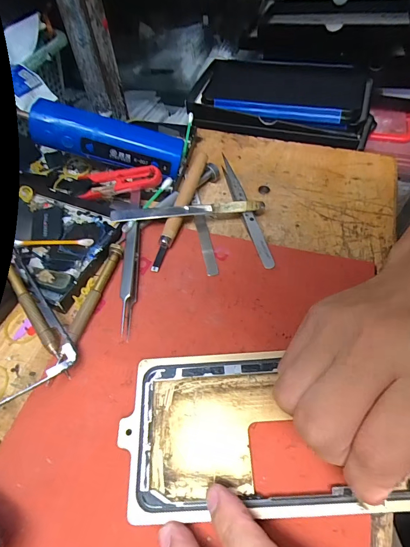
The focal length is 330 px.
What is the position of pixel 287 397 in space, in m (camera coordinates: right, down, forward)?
(0.040, 0.060, 0.161)

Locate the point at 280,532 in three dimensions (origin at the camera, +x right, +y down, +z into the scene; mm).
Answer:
(38, 129, 166)

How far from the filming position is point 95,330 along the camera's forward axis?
236 mm

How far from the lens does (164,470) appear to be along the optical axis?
0.182m

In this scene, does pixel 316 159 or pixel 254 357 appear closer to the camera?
pixel 254 357

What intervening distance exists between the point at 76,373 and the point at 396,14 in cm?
54.7

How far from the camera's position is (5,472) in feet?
0.612

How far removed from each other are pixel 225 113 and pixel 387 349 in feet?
1.046

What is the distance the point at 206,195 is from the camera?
31.7 cm

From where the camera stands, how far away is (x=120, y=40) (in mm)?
672

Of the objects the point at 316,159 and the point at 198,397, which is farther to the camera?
the point at 316,159

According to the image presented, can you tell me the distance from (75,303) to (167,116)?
1.382ft

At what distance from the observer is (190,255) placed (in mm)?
270

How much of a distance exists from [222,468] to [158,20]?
780 mm

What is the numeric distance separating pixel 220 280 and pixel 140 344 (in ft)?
0.248

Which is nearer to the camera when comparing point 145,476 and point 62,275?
point 145,476

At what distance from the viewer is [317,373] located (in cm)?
15.7

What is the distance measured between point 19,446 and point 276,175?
0.977 ft

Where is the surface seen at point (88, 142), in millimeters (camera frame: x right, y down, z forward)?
(-101, -113, 289)

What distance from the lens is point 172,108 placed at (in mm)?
574

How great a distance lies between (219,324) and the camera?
0.234 meters

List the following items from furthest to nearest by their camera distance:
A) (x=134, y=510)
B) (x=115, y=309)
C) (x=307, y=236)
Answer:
(x=307, y=236) → (x=115, y=309) → (x=134, y=510)

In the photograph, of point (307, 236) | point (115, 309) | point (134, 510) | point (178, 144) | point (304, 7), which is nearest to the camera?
point (134, 510)
